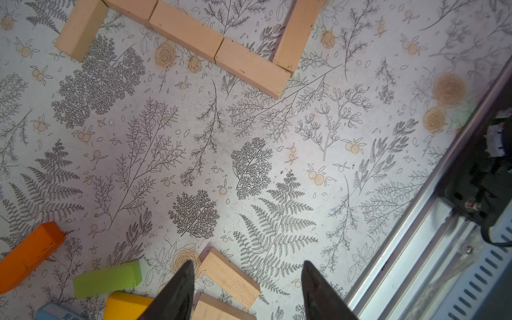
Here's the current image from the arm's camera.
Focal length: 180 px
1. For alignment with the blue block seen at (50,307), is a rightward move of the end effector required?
No.
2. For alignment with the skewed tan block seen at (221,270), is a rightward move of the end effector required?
No.
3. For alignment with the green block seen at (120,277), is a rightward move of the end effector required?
No.
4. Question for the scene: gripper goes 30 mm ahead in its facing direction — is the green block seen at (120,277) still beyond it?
Yes.
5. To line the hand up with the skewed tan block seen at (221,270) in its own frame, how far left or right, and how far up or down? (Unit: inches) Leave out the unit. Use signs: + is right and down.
-1.3, 4.3
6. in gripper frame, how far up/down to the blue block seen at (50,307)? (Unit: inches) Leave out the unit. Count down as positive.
6.1
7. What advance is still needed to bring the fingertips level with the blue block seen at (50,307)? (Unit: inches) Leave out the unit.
2.3
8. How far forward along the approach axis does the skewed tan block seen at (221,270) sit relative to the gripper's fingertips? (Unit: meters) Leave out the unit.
0.073
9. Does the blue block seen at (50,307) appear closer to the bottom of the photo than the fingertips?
Yes.
